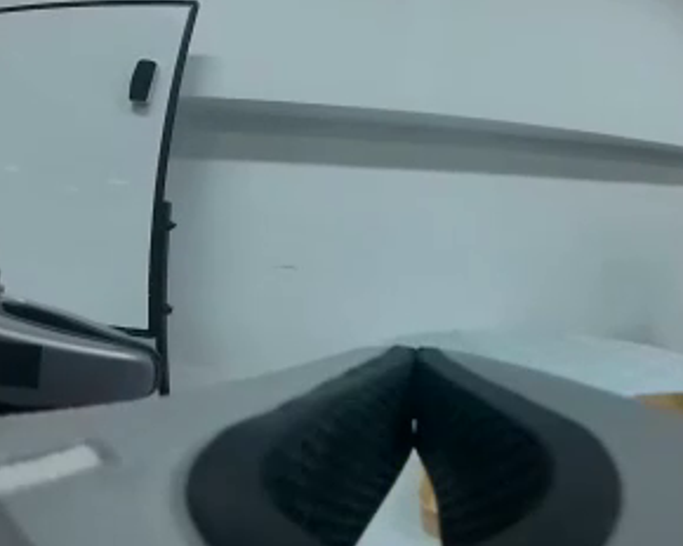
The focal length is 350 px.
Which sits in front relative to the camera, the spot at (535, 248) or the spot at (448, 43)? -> The spot at (448, 43)
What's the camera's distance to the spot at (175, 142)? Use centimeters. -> Around 113.7 cm
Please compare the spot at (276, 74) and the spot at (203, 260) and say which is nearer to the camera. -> The spot at (276, 74)
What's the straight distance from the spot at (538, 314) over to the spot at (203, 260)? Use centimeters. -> Around 121.8 cm
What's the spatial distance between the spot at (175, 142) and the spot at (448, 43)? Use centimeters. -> Around 101.2 cm
